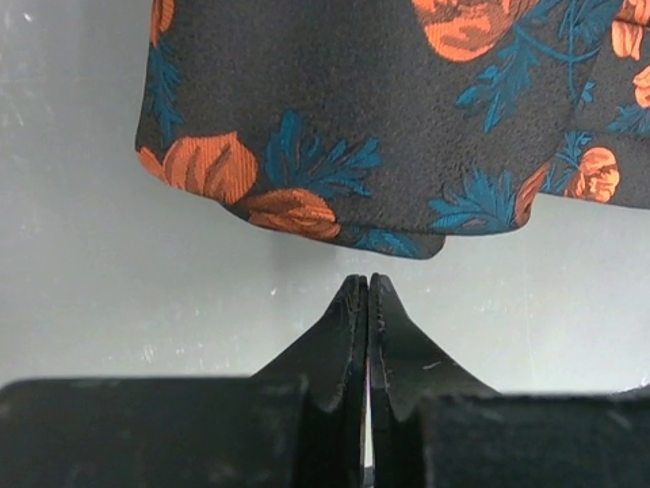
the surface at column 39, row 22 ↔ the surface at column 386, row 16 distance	76 mm
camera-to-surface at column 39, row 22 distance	110 mm
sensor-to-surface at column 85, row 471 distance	33 mm
